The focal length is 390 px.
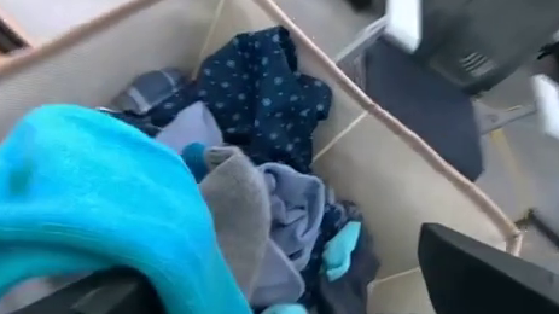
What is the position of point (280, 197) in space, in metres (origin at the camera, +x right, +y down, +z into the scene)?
(0.001, 0.026, 0.246)

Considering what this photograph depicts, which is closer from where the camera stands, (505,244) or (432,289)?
(432,289)

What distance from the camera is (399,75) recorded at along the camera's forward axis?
4.888 ft

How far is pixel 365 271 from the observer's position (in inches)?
11.72

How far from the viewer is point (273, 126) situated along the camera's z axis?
27.3 cm

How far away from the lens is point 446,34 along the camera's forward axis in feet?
4.652

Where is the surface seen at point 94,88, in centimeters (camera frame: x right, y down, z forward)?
(-11.4, -4.2, 24.3)

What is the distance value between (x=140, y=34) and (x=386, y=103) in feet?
3.933

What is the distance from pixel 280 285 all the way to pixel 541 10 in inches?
60.34

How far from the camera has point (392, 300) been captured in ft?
1.185

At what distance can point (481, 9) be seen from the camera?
4.456ft

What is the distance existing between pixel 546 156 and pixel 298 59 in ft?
11.793

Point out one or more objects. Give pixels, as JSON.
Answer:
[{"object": "teal garment", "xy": [69, 227]}]

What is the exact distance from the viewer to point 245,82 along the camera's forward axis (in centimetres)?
27.4

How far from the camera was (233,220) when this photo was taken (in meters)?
0.170

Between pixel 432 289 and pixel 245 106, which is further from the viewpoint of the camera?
pixel 245 106

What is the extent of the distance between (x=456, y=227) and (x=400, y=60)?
1.337 meters

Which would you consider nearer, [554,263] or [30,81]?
[30,81]
